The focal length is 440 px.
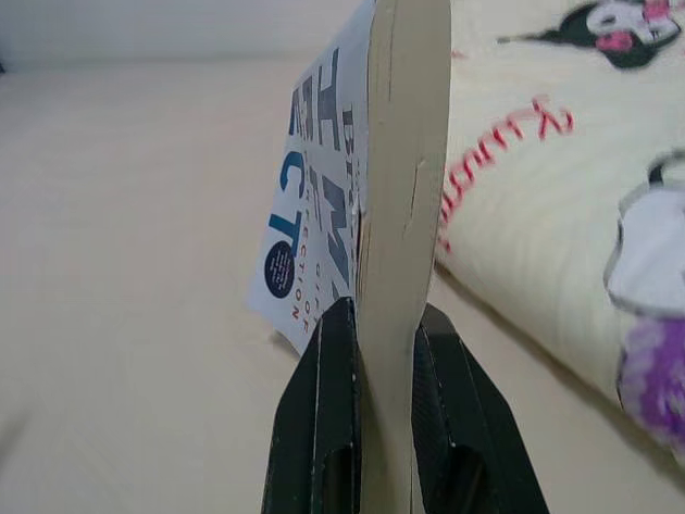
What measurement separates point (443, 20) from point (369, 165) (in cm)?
3.1

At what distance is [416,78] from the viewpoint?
0.084 m

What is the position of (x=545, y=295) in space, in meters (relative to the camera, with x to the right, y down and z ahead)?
(0.118, 0.022, 0.259)

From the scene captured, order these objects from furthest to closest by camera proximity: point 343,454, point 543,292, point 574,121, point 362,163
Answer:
point 574,121 → point 543,292 → point 362,163 → point 343,454

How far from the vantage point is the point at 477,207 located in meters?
0.312

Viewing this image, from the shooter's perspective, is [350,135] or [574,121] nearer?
[350,135]

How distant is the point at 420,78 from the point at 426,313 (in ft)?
0.153

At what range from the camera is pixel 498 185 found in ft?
1.015

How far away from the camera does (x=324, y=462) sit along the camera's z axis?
64mm

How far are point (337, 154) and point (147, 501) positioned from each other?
0.252 m

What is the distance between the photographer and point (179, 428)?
301mm

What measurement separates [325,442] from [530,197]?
26.5cm

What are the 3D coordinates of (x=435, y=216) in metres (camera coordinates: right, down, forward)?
(0.018, -0.008, 0.087)

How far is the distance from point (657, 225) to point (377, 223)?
223 millimetres

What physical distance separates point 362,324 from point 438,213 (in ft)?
0.087

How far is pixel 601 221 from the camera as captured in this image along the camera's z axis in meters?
0.255

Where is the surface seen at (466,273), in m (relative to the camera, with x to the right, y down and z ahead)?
(0.089, 0.012, 0.319)

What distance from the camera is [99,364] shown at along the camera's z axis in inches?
14.07

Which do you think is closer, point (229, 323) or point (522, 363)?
point (522, 363)

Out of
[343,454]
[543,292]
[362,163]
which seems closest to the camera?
[343,454]

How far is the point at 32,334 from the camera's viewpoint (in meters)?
0.400

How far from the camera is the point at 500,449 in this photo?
0.067 metres

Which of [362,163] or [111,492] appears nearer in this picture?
[362,163]
